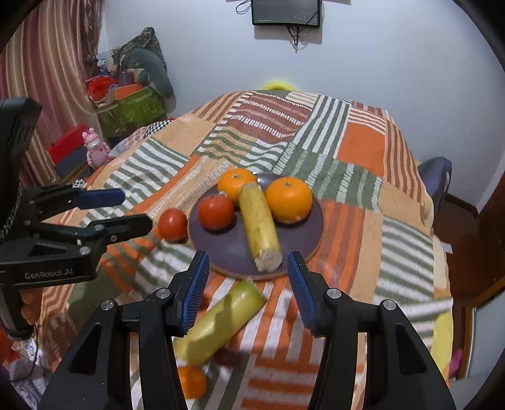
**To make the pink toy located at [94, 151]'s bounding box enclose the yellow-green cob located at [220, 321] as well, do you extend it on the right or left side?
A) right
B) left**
A

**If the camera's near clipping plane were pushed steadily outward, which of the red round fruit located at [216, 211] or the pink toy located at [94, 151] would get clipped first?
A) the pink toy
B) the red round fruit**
B

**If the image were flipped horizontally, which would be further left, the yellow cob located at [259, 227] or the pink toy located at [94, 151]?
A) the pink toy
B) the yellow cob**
B

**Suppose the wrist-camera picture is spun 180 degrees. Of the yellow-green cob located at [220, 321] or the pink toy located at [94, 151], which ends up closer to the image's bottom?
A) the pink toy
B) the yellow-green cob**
A

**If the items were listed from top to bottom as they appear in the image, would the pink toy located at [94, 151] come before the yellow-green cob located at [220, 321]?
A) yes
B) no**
A

